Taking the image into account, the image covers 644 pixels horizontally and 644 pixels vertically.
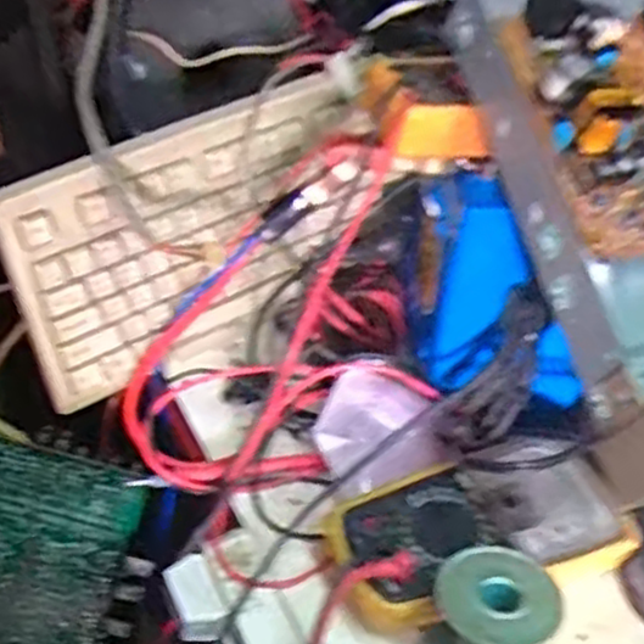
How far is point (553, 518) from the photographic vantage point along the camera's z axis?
48.2cm

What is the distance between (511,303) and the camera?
1.747 ft

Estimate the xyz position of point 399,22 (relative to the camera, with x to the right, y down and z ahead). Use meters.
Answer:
(0.053, -0.203, 0.637)

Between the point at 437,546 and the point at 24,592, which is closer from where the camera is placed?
the point at 437,546

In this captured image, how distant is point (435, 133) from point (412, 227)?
14.4 cm

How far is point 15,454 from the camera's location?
641mm

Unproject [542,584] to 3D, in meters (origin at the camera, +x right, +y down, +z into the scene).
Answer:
(0.107, 0.128, 0.420)

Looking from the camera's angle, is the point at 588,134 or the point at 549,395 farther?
the point at 549,395

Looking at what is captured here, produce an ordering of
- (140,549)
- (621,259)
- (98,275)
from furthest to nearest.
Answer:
1. (140,549)
2. (98,275)
3. (621,259)

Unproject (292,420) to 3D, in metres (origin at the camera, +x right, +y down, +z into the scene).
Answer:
(-0.019, 0.065, 0.571)

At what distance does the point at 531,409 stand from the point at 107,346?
0.274m

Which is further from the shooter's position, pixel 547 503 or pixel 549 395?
pixel 549 395

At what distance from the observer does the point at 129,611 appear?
2.270ft

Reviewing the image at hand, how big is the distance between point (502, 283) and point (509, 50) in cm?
12.7

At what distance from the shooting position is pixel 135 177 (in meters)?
0.541

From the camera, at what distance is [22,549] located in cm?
66.8

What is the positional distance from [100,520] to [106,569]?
0.148 ft

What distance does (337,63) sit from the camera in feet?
1.992

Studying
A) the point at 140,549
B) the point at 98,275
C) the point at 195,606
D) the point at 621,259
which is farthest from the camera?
the point at 140,549

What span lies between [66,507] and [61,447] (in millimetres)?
49

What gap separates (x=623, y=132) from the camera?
0.450m

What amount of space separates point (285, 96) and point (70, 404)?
243 mm

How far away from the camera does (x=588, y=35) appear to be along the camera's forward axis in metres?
0.472
